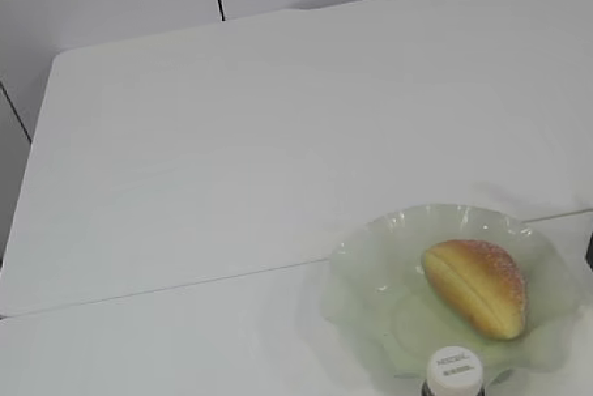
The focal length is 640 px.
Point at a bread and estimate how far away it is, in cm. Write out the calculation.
Location: (476, 276)
Endpoints: (442, 243), (524, 325)
Size in the image = sqrt((524 - 442)**2 + (325 - 243)**2) = 116 px
True size ~ 10.3 cm
Distance = focal length * true size / size in the image = 640 * 10.3 / 116 = 56.8 cm
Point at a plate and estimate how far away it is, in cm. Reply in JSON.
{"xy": [382, 305], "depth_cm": 61.7}
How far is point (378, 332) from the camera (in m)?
0.60
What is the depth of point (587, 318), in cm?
58.0
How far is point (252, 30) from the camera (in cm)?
104.6
